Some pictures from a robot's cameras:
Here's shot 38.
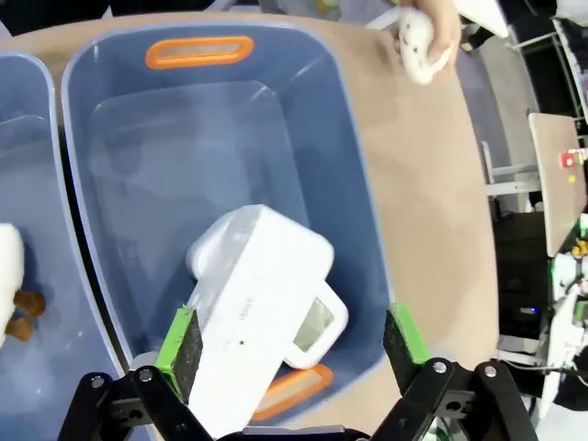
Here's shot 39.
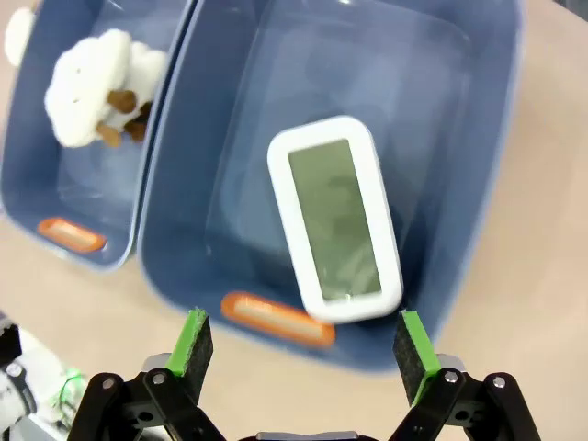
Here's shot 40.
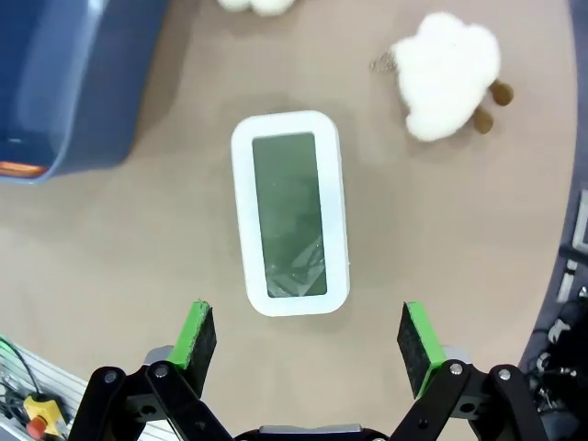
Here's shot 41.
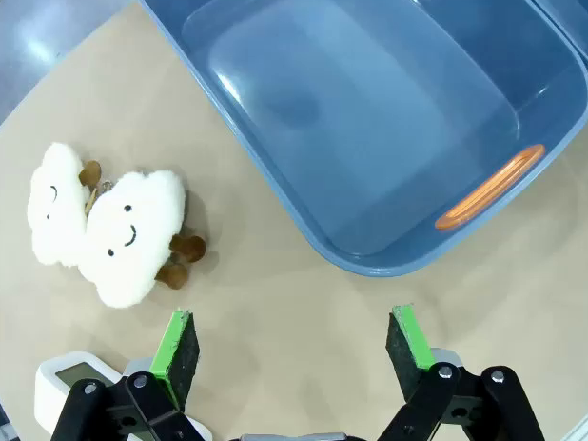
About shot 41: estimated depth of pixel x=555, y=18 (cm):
14.3
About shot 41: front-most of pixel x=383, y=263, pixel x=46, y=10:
pixel x=383, y=263
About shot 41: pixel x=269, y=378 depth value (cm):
23.0
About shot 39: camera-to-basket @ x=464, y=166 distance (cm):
20.6
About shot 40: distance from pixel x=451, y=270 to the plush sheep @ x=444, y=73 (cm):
15.8
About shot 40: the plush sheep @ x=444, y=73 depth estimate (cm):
20.6
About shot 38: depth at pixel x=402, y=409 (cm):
7.8
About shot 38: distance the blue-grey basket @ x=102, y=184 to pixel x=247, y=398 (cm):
19.1
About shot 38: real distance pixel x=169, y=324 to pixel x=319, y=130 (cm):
20.5
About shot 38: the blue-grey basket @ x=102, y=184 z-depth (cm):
22.8
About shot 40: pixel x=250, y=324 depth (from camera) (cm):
27.6
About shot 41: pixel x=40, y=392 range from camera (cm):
17.4
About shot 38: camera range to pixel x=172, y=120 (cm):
25.9
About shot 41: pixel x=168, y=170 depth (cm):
23.4
